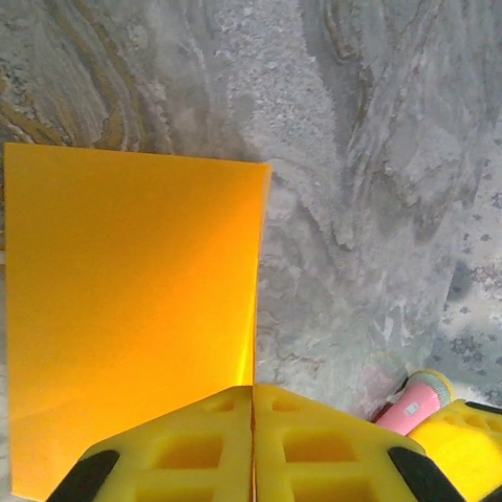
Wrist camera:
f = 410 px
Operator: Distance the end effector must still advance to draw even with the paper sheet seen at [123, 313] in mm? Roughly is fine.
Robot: Roughly 39 mm.
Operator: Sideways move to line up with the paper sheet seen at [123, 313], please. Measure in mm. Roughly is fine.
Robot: Left: 40 mm.
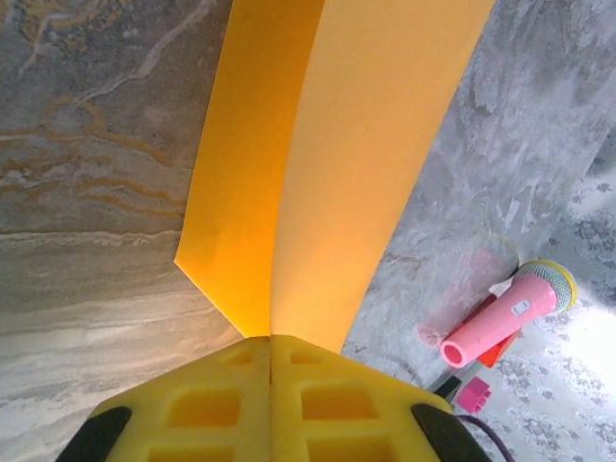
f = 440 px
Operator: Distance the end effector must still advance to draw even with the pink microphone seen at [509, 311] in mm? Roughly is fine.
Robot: Roughly 221 mm.
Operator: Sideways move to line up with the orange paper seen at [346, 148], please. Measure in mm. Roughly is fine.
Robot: Right: 19 mm.
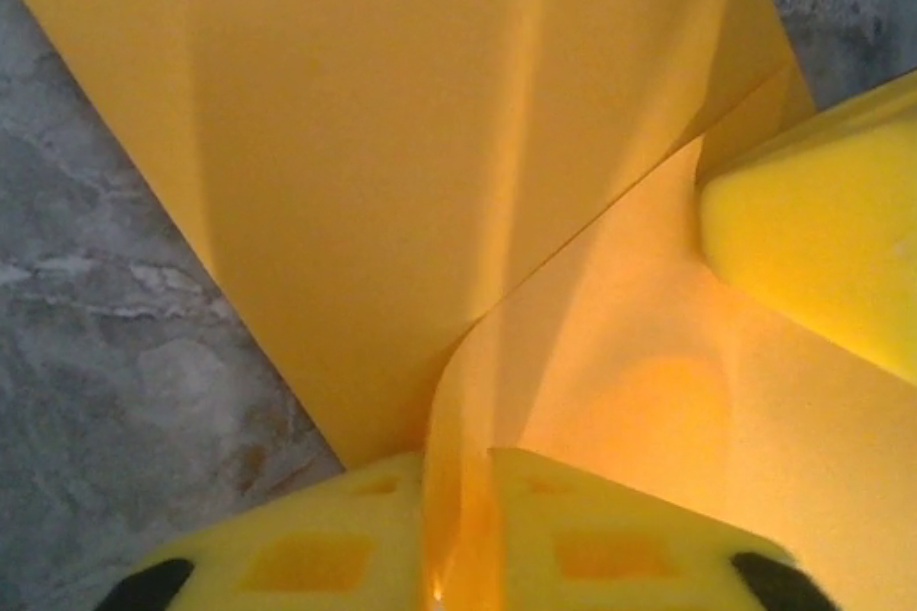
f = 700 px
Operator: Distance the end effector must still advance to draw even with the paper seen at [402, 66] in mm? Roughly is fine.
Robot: Roughly 20 mm.
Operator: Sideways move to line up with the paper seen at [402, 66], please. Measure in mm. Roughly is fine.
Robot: Left: 7 mm.
